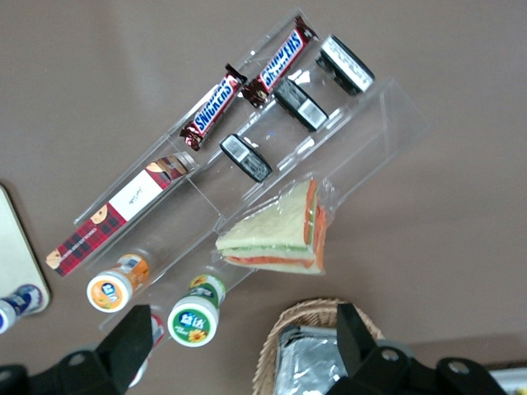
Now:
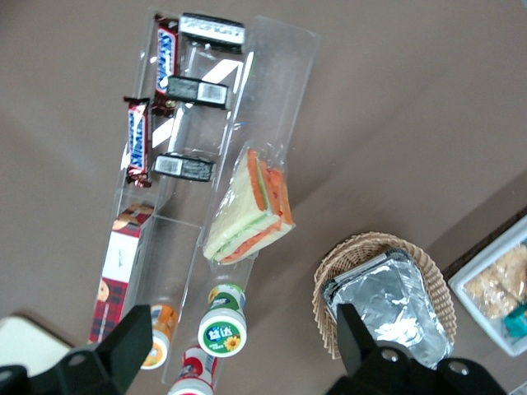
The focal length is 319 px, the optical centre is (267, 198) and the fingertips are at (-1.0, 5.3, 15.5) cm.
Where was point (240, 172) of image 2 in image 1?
[295, 194]
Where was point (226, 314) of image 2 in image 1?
[207, 308]
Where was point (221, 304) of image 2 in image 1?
[206, 296]
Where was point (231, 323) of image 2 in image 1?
[208, 319]
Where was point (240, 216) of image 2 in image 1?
[280, 234]
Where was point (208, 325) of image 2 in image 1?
[187, 308]
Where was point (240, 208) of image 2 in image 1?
[283, 228]
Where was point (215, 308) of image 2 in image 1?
[200, 296]
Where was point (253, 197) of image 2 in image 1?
[303, 227]
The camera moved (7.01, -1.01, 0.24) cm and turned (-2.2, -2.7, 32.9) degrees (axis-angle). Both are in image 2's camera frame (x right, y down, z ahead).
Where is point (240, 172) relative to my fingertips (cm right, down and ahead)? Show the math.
In image 1: (295, 194)
Lens distortion: small
Corrected for the turn = (295, 194) rotated by (2.2, 2.7, -32.9) degrees = (299, 163)
Shift in x = 299 - 240 = 59 px
Pixels from centre = 299 - 267 = 32 px
Depth = (focal length * move right - pixels from centre * move ahead) / shift = (319 * 7.01 - 32 * 0.24) / 59 = (2236.19 - 7.68) / 59 = 2228.51 / 59 = 37.8 cm
Right of the camera = (x - centre x) * depth / focal length = (240 - 267) * 37.8 / 319 = -3.2 cm
Down from the camera = (y - centre y) * depth / focal length = (172 - 198) * 37.8 / 319 = -3.1 cm
Offset = (right, down, depth) - fingertips = (-3.2, -3.1, 37.8) - (-1.0, 5.3, 15.5) = (-2.2, -8.4, 22.3) cm
Between the fingers? no
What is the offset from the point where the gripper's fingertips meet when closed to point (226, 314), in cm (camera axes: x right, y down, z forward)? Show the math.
In image 1: (207, 308)
Lens distortion: small
Corrected for the turn = (207, 308) rotated by (2.2, 2.7, -32.9) degrees = (287, 305)
Shift in x = 287 - 226 = 61 px
Pixels from centre = 287 - 267 = 20 px
Depth = (focal length * move right - pixels from centre * move ahead) / shift = (319 * 7.01 - 20 * 0.24) / 61 = (2236.19 - 4.8) / 61 = 2231.39 / 61 = 36.6 cm
Right of the camera: about -4.8 cm
Down from the camera: about 13.6 cm
Offset = (right, down, depth) - fingertips = (-4.8, 13.6, 36.6) - (-1.0, 5.3, 15.5) = (-3.8, 8.3, 21.1) cm
Between the fingers? no
